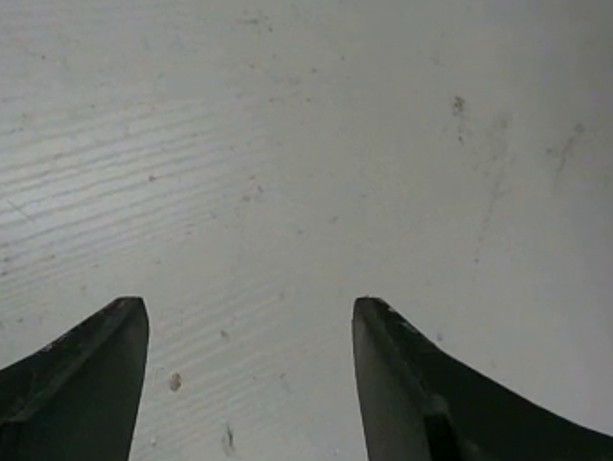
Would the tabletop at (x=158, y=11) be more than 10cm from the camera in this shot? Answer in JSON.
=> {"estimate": true}
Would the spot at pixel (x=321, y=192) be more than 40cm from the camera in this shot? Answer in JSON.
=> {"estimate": false}
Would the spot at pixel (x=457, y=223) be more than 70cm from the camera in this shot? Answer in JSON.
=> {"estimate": false}
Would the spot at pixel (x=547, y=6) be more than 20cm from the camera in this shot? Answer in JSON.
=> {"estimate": true}
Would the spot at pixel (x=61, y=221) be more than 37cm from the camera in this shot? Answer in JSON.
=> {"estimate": false}
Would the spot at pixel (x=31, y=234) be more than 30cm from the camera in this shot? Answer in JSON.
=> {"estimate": false}
